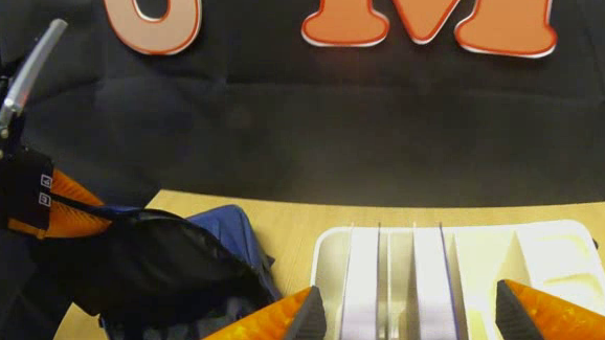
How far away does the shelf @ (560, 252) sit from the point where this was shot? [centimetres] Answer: 30.6
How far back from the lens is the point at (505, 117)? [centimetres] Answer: 45.3
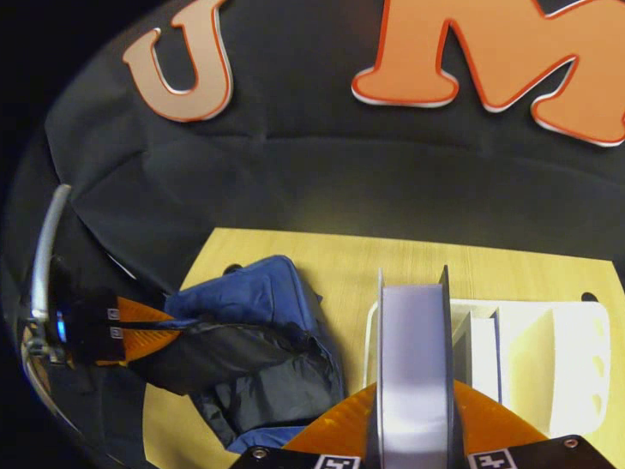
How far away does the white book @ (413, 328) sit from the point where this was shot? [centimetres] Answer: 11.2
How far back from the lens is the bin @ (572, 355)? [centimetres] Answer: 19.7
